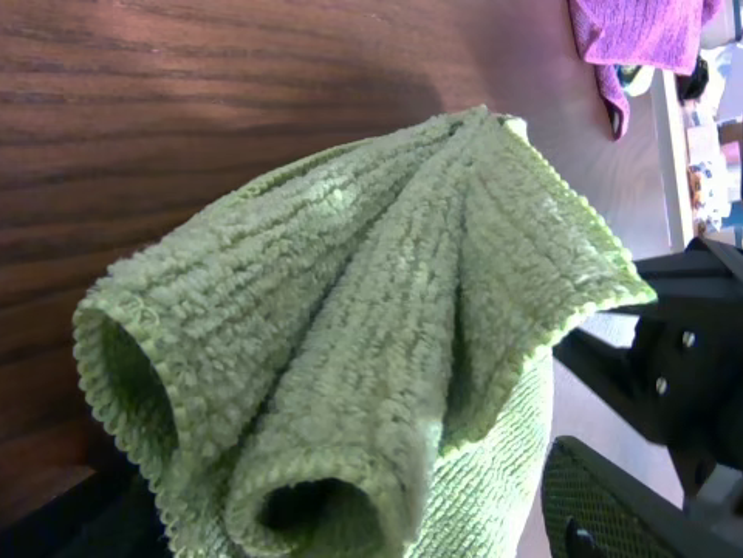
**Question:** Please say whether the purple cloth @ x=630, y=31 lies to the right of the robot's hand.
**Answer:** Yes

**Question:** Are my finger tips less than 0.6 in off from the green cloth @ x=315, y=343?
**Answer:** No

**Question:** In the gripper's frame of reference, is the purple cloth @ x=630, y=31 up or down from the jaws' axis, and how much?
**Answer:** Up: 2.9 in

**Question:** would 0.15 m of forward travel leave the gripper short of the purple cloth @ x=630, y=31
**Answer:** Yes

